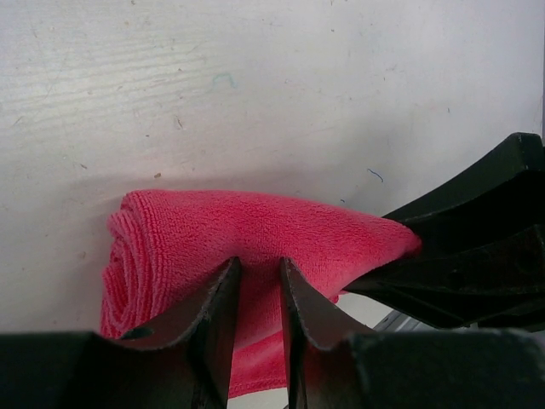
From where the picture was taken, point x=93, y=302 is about 15.4 centimetres away.
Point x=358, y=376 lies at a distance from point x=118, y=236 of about 13.2 centimetres.
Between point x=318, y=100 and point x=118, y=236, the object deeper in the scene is point x=318, y=100.
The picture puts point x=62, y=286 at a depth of 14.6 centimetres.
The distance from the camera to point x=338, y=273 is 16.0 centimetres.
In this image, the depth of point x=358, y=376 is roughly 3.4 centimetres.
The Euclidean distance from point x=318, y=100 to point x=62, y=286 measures 18.4 centimetres.
